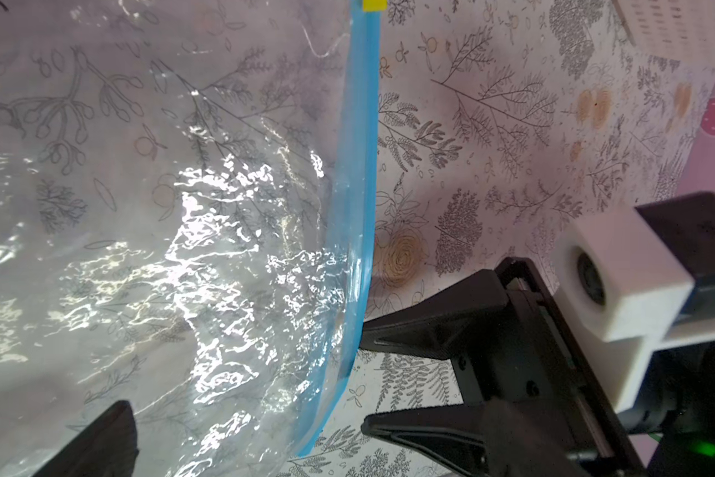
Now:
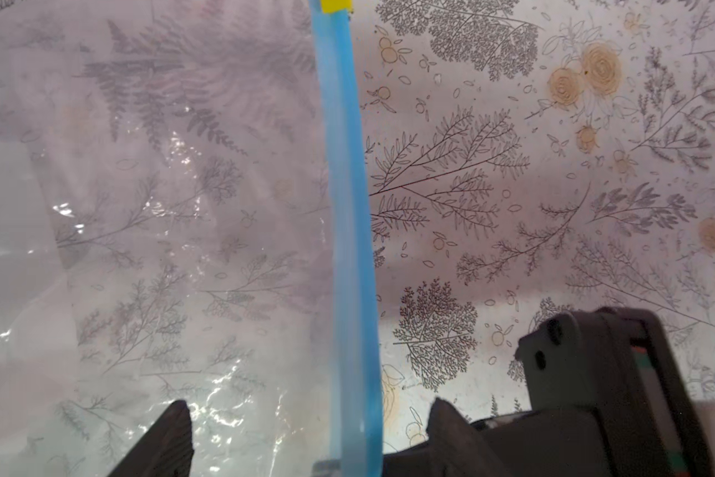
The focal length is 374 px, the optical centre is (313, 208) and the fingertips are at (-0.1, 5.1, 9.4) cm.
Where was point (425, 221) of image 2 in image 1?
[489, 145]
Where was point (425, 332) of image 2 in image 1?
[453, 229]
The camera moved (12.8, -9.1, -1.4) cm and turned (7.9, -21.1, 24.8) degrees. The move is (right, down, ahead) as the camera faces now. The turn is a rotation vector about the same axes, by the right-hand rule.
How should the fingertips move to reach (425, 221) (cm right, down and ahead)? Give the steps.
Match in image 1: (489, 145)
Lens distortion: small
With the camera's turn undone = (489, 145) rotated by (-7.9, 21.1, -24.8) degrees = (640, 68)
Shift in x = 640 - 425 = 215 px
Pixels from centre = 640 - 313 = 327 px
Depth = (focal length * move right - pixels from centre * move ahead) / shift = (374 * 12.8 - 327 * (-1.4)) / 215 = (4787.2 - (-457.8)) / 215 = 5245 / 215 = 24.4 cm
Right of the camera = (x - centre x) * depth / focal length = (425 - 313) * 24.4 / 374 = 7.3 cm
Down from the camera = (y - centre y) * depth / focal length = (221 - 208) * 24.4 / 374 = 0.8 cm
From the fingertips = (right, down, depth) - fingertips = (7.3, 0.8, 24.4) - (-0.1, 5.1, 9.4) = (7.4, -4.3, 15.0) cm
Between the fingers? no
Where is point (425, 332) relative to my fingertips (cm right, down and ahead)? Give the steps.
Match in image 1: (453, 229)
Lens distortion: small
With the camera's turn undone = (453, 229) rotated by (-7.9, 21.1, -24.8) degrees = (649, 180)
Shift in x = 649 - 425 = 224 px
Pixels from centre = 649 - 313 = 336 px
Depth = (focal length * move right - pixels from centre * move ahead) / shift = (374 * 12.8 - 336 * (-1.4)) / 224 = (4787.2 - (-470.4)) / 224 = 5257.6 / 224 = 23.5 cm
Right of the camera ~ 7.1 cm
Down from the camera ~ 7.3 cm
From the fingertips = (right, down, depth) - fingertips = (7.1, 7.3, 23.5) - (-0.1, 5.1, 9.4) = (7.2, 2.2, 14.1) cm
Between the fingers? no
